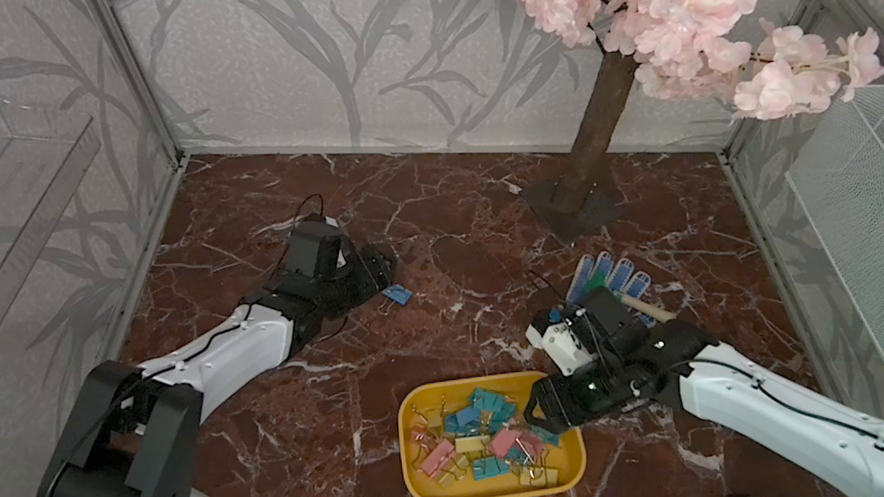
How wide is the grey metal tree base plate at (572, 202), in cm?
11.5
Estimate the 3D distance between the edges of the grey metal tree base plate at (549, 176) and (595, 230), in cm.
13.4
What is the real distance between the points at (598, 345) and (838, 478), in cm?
24.7
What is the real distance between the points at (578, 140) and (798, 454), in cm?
59.5
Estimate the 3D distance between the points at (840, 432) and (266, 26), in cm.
98.0
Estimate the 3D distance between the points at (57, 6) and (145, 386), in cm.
71.0
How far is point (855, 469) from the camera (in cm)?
44.9
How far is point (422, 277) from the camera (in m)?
1.039
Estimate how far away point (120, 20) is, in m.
1.017
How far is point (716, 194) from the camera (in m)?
1.170
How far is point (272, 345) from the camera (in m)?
0.616
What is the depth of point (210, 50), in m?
1.083
